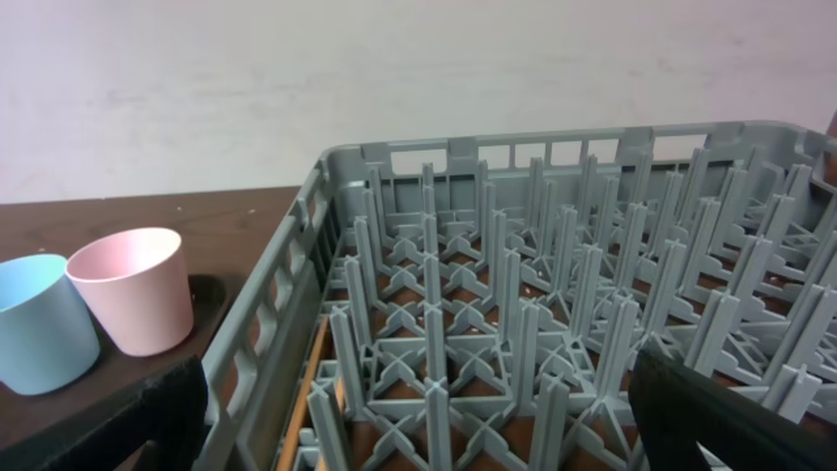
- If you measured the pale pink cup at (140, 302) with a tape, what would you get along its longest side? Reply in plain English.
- I'd put the pale pink cup at (140, 302) at 0.099 m.
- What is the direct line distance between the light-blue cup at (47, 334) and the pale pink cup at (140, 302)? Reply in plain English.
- roughly 0.062 m
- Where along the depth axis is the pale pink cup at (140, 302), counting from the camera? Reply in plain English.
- I'd estimate 0.306 m.
